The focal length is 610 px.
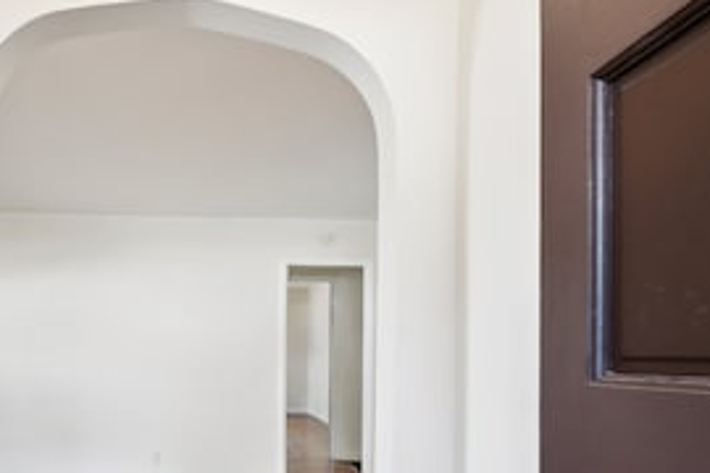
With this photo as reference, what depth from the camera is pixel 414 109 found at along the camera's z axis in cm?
153

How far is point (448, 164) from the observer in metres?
1.53

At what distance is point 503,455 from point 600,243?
689 millimetres

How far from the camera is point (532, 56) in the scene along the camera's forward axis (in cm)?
127

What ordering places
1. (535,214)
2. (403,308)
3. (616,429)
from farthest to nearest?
(403,308), (535,214), (616,429)

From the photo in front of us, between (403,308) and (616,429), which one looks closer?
(616,429)

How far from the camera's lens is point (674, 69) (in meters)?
0.64

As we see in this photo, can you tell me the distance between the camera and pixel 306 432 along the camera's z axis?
310 inches

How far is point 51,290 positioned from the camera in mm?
4571

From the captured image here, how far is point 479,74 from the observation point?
57.8 inches

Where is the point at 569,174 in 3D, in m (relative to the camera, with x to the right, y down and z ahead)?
(0.22, -0.06, 0.75)

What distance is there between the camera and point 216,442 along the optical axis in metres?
4.76

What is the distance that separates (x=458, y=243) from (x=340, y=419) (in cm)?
499

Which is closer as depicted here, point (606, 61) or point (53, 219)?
point (606, 61)

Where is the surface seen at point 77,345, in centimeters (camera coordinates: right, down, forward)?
(-226, 88, 457)

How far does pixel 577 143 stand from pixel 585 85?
59mm

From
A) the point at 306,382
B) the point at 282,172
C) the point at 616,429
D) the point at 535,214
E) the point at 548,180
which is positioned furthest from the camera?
the point at 306,382

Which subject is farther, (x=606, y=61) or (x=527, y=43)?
(x=527, y=43)

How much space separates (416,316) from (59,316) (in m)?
4.02

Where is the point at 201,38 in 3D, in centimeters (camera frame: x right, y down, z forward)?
(-68, -81, 269)

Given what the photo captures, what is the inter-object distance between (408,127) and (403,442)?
73cm

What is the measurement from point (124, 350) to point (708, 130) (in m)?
4.74

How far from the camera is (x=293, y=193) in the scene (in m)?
4.66
